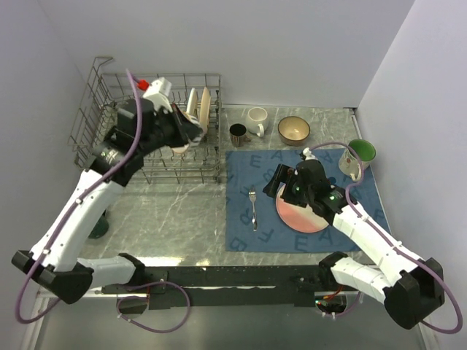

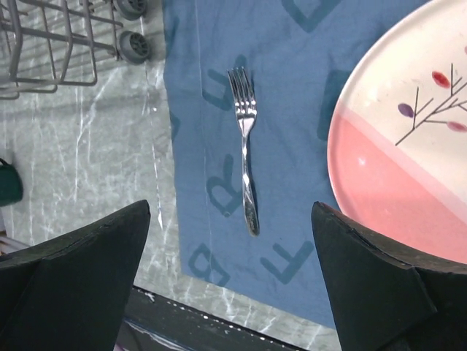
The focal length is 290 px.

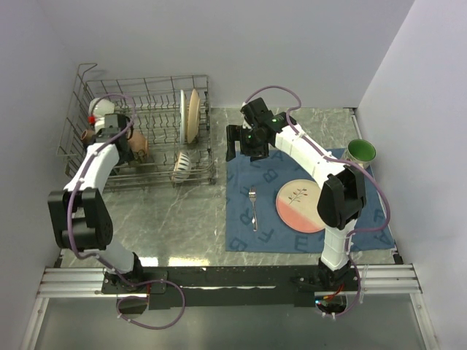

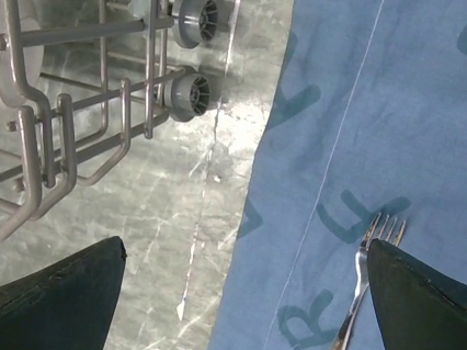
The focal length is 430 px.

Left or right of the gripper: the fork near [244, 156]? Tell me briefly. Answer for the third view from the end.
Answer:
Going by the photo, right.
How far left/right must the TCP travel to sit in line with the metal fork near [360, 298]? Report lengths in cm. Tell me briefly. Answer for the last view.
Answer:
Just about 7.8 cm to the right.
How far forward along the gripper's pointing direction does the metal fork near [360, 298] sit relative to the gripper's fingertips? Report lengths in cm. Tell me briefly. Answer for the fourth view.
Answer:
6.2 cm along the approach axis.
